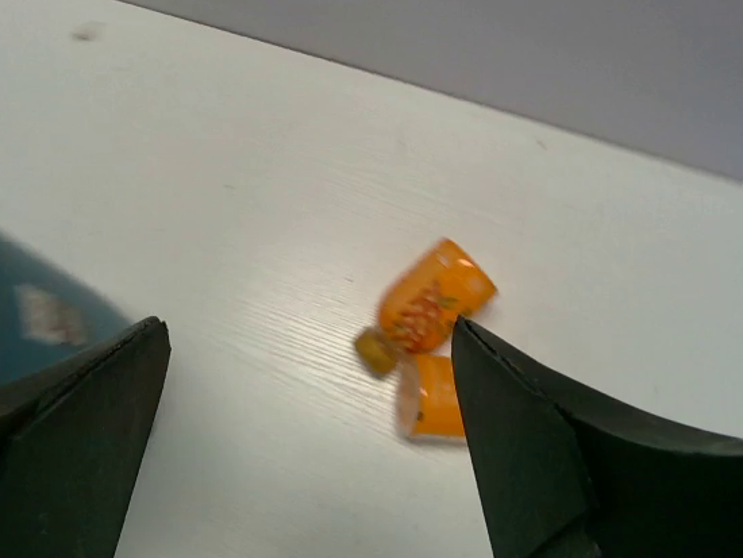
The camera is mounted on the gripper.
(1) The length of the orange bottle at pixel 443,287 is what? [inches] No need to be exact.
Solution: At its longest, the orange bottle at pixel 443,287 measures roughly 5 inches.
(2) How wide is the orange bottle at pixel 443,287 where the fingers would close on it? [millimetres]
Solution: The orange bottle at pixel 443,287 is approximately 58 millimetres in width.
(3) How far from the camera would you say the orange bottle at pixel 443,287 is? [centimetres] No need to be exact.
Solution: The orange bottle at pixel 443,287 sits 40 centimetres from the camera.
